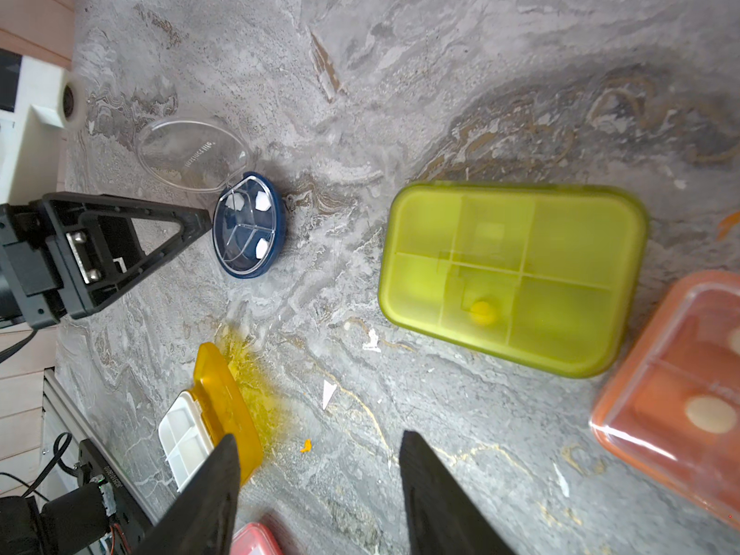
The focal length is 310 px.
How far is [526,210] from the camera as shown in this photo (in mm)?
138

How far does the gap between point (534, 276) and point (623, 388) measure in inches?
1.86

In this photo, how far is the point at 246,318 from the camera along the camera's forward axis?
0.244 m

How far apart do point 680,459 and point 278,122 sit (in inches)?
10.32

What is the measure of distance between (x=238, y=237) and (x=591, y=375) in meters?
0.219

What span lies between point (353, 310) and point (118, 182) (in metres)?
0.360

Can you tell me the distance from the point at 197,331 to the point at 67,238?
152mm

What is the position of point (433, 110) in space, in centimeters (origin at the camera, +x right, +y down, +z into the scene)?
(3.3, -8.5, 17.6)

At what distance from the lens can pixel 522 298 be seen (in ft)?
0.461

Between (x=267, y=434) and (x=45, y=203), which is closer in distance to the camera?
(x=45, y=203)

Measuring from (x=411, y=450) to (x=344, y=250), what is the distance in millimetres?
132

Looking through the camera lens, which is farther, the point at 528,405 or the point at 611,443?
the point at 528,405

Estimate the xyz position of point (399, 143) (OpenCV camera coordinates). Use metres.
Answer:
(0.015, -0.073, 0.185)

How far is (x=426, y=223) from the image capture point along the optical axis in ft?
0.513

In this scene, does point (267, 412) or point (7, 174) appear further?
point (267, 412)

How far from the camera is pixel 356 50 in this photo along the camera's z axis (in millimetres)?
196

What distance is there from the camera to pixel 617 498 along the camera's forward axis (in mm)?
147

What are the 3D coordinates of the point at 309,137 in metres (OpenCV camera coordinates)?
(-0.044, -0.092, 0.214)

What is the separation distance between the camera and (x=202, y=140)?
0.881ft

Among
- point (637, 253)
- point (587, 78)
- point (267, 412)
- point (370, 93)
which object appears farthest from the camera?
point (267, 412)

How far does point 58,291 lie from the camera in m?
0.141

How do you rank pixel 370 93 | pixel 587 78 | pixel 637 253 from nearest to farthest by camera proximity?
pixel 637 253
pixel 587 78
pixel 370 93

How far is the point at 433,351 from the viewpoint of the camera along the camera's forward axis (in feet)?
0.588
